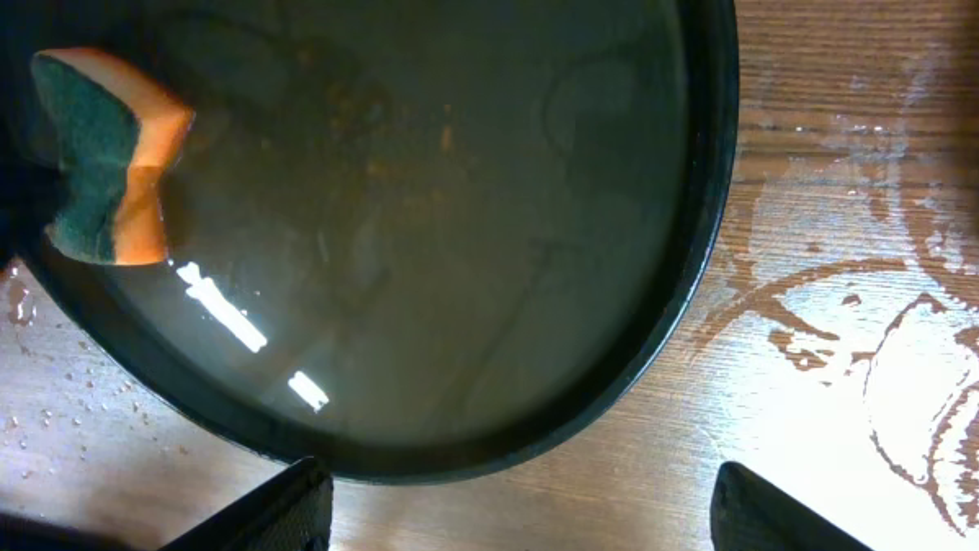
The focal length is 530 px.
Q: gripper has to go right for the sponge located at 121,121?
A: No.
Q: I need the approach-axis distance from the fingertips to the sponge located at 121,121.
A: 6.5 inches.
